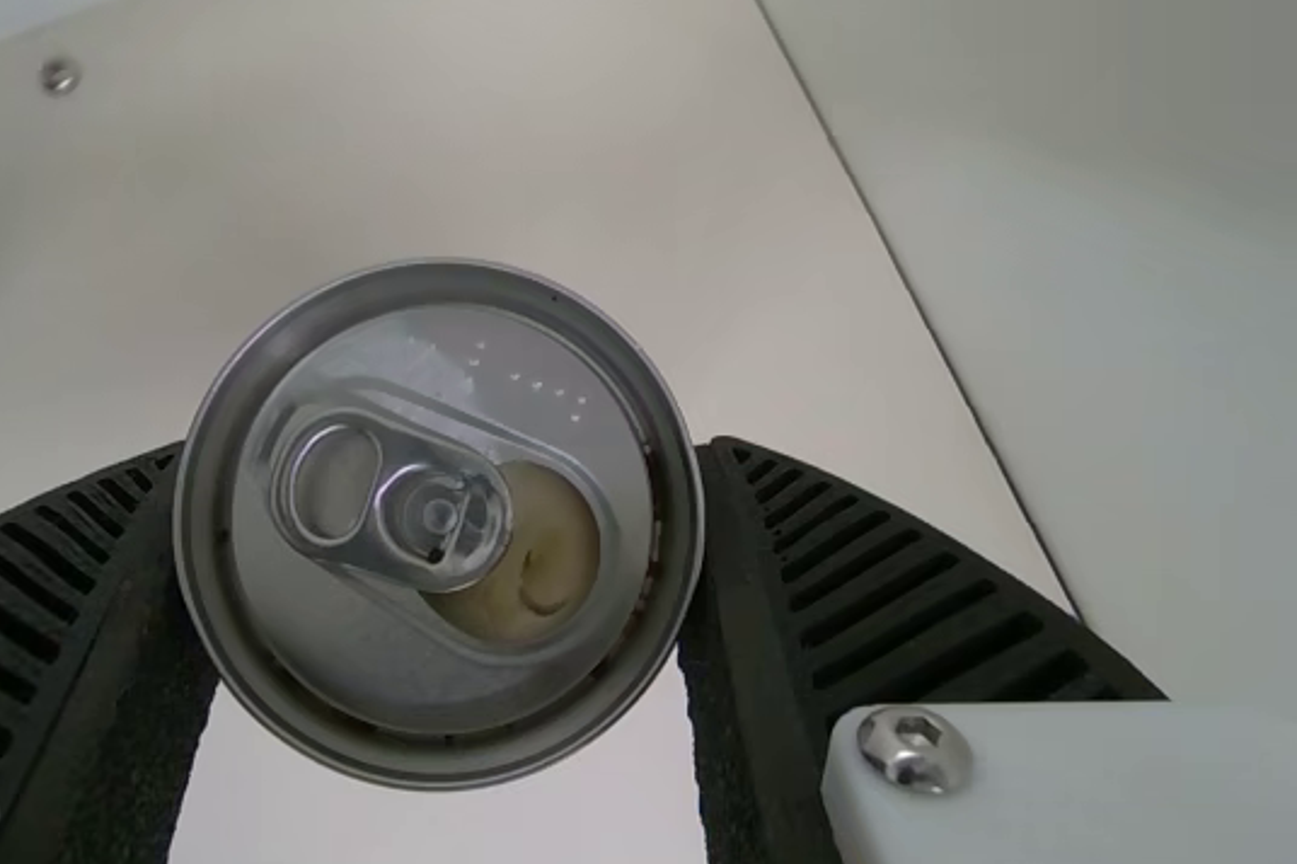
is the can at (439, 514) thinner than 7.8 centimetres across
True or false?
true

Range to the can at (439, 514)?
Roughly 0.097 metres.

